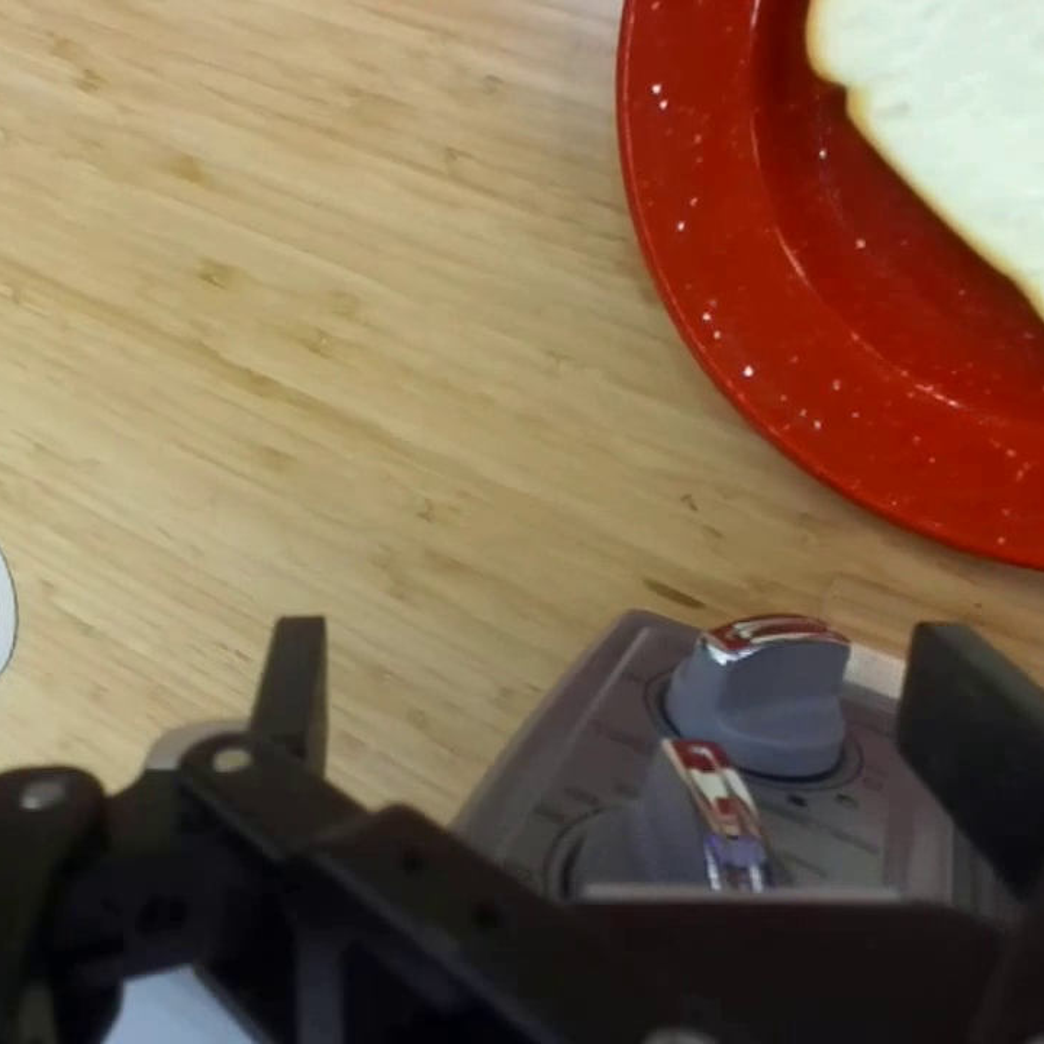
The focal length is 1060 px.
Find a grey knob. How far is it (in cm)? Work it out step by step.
Position in the image: (756, 683)
Opposite edges: (668, 690), (840, 699)
Apparent size = √((840 - 668)² + (699 - 690)²) = 172 px
Physical size ≈ 3.4 cm
Distance = focal length × physical size / apparent size = 1060 × 3.4 / 172 = 21.0 cm
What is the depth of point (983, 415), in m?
0.273
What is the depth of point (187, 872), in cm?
11.3
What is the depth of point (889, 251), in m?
0.281
